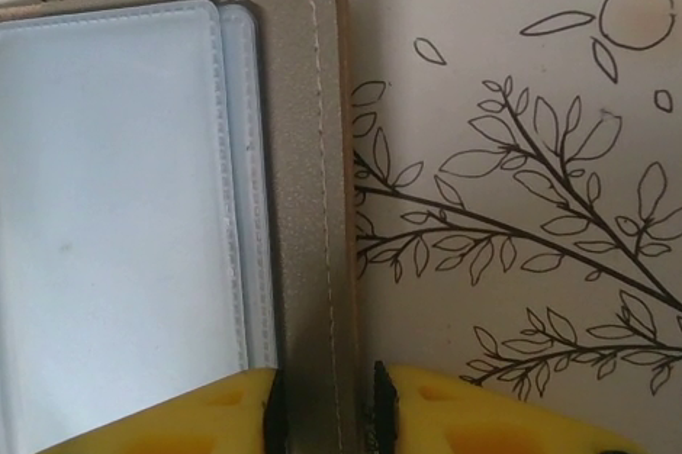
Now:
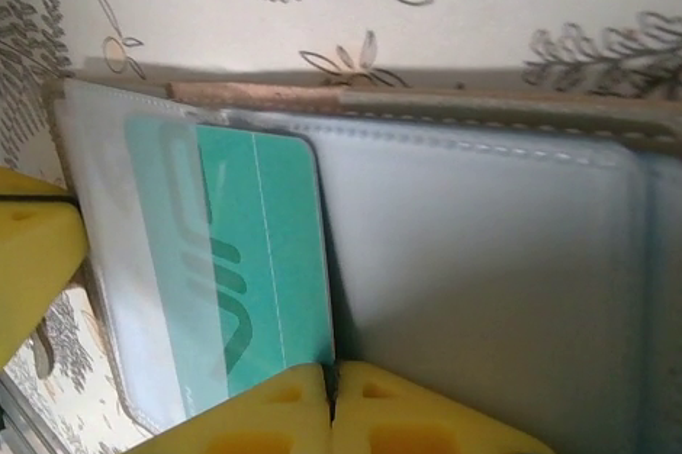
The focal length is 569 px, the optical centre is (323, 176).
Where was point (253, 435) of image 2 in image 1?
moved
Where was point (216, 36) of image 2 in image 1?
out of view
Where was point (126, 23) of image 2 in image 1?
out of view
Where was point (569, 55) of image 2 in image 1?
out of view
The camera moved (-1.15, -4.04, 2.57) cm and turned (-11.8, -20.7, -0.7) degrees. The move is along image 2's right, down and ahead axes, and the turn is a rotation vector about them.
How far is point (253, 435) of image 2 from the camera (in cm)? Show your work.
Same point in image 1: it moved, so can't triangulate
Depth by eye: about 7.1 cm
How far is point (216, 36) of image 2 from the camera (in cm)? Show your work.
Same point in image 1: out of view, so can't triangulate
Depth by eye: about 9.8 cm
